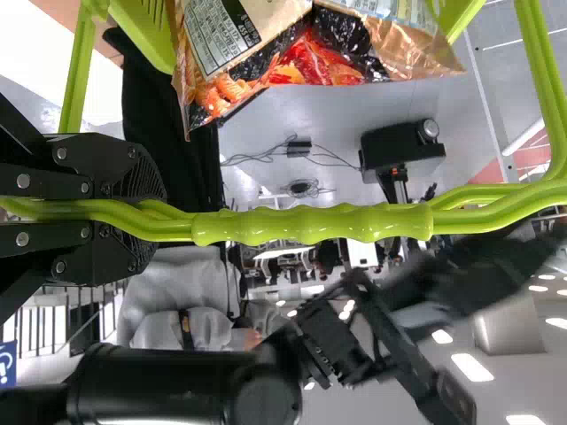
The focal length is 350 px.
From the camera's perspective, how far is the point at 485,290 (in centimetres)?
26.3

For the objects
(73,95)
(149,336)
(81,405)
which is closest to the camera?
(73,95)

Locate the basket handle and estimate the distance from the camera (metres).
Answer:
[310, 224], 0.140 metres

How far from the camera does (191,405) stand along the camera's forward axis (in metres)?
0.283

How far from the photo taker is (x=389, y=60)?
0.778ft

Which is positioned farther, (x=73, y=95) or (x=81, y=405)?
(x=81, y=405)

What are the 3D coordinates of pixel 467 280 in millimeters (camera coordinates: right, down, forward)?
(142, 55, 266)

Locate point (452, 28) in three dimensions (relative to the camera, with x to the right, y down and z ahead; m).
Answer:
(0.129, -0.138, 0.263)

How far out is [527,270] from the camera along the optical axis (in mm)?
255

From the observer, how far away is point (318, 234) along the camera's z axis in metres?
0.140

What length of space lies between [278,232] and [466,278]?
0.638 feet

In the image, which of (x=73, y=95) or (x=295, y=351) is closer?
(x=73, y=95)

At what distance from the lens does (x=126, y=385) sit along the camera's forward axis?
0.957 feet

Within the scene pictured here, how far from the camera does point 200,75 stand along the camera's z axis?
23.1 cm

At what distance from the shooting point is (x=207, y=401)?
0.284 metres

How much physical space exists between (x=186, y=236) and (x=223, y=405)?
0.193m

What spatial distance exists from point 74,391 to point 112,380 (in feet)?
0.111
